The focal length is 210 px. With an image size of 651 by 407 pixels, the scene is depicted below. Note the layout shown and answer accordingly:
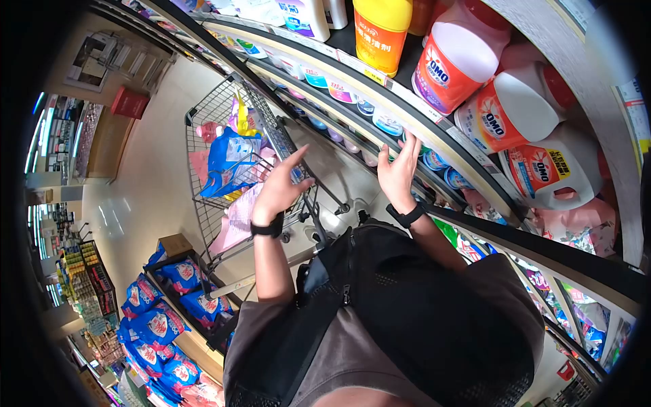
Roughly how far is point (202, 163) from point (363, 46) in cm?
86.4

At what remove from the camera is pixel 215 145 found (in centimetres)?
58.8

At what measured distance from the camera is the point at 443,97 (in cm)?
24.3

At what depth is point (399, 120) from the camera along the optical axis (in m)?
0.329

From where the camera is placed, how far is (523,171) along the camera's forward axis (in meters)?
0.237

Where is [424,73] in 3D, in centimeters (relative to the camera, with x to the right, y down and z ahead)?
(12.1, -18.1, 24.1)

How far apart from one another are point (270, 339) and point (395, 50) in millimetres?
463

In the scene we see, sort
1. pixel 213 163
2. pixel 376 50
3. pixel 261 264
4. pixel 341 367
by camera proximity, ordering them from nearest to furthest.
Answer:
pixel 341 367
pixel 376 50
pixel 261 264
pixel 213 163

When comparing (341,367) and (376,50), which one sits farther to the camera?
(376,50)

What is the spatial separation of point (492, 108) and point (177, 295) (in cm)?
199.2

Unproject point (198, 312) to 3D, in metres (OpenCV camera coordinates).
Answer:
(-1.133, 0.894, 1.196)

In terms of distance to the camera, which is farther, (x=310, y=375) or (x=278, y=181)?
(x=278, y=181)

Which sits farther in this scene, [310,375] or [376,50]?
[376,50]

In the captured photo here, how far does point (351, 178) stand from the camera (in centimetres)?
149.4

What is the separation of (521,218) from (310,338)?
1.411 ft

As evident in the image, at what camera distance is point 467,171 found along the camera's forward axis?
0.310m

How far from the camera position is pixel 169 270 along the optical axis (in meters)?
1.250

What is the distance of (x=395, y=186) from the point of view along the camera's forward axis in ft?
1.321

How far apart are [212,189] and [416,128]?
2.193ft

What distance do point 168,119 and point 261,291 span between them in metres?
2.371

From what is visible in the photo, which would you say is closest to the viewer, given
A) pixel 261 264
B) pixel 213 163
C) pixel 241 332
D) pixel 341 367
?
pixel 341 367

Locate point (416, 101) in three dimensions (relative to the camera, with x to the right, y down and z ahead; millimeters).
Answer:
(123, -160, 293)

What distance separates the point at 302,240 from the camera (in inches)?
57.70
